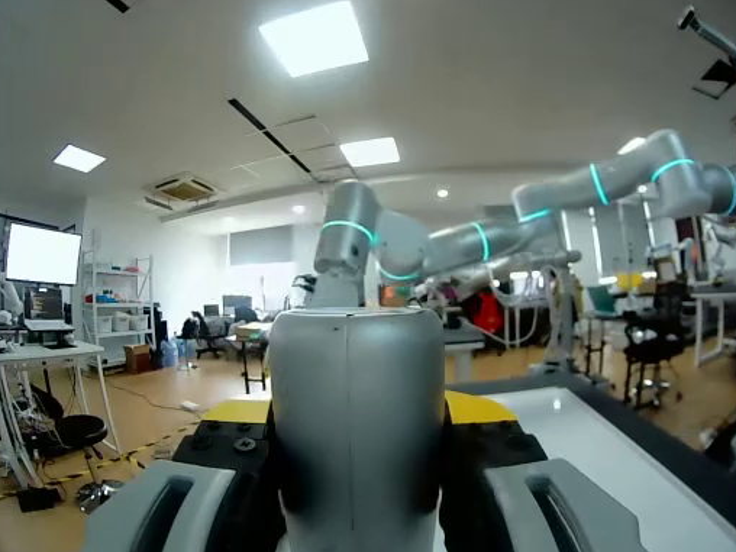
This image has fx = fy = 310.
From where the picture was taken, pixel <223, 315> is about 4990 millimeters away.
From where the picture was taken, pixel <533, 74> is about 1825 millimeters away.
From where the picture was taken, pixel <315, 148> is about 3134 millimeters away.
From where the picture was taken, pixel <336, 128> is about 2751 millimeters away.
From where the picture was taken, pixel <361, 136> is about 2958 millimeters away.
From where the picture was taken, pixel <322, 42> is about 1510 millimeters away.
